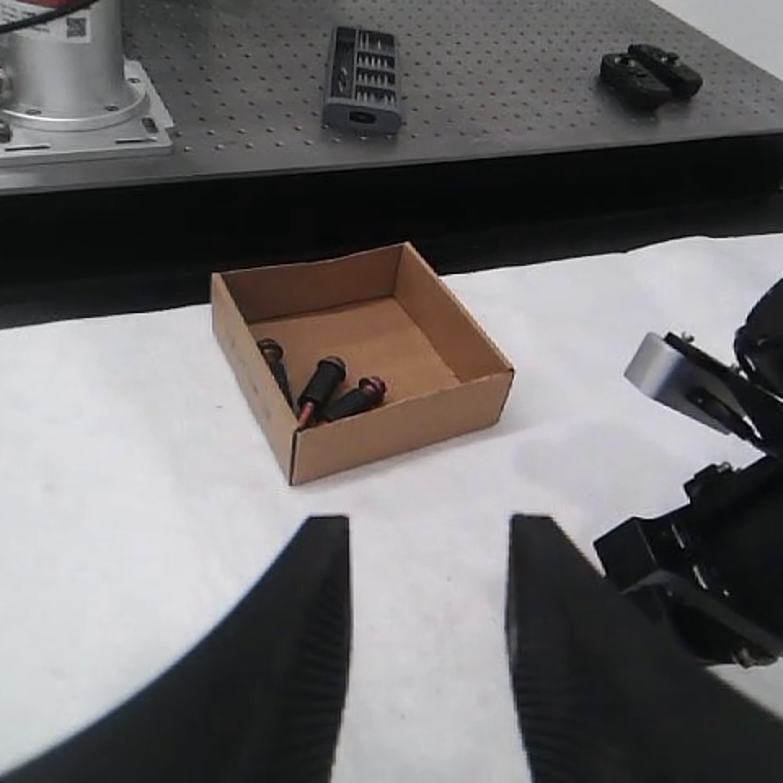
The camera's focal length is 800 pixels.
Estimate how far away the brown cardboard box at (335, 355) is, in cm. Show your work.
Real size ~ 15.7 cm
Endpoints: (240, 384), (471, 315)
Apparent size = sqrt((471 - 240)**2 + (384 - 315)**2) = 241 px
Depth = focal length * real size / apparent size = 800 * 15.7 / 241 = 52.1 cm
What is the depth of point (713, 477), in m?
0.324
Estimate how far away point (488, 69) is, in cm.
84.0
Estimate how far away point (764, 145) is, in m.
0.847
